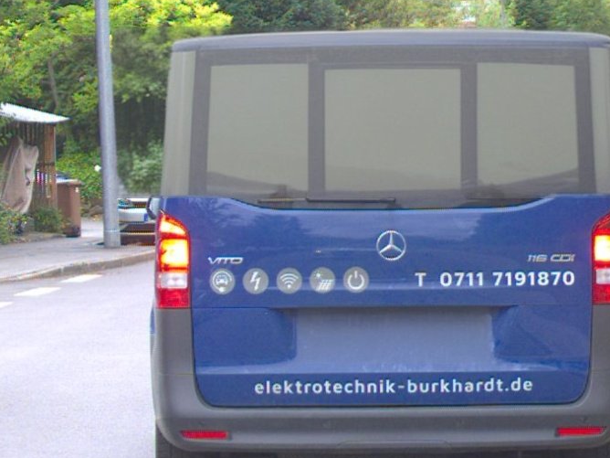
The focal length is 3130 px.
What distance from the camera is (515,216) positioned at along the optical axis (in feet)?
38.1

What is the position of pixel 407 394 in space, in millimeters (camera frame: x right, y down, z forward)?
(381, 608, 11604)

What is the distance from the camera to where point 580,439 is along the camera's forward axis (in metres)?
11.5

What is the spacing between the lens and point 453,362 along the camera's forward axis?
11.6 m

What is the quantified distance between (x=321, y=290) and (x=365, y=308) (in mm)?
181

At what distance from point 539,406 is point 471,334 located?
372mm

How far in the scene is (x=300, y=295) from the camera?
1165 centimetres

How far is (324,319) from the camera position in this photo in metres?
11.7

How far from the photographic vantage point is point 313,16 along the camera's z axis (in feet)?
220

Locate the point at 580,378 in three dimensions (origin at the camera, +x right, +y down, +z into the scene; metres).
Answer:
(1.03, 0.55, 11.65)

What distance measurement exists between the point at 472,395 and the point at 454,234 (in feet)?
1.96

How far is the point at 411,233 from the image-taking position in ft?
38.1

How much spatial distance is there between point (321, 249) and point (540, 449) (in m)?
1.10

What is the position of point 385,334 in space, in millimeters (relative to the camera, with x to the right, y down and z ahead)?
(305, 392, 11773)

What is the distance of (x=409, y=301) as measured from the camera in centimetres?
1148

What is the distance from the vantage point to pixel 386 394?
1162 cm
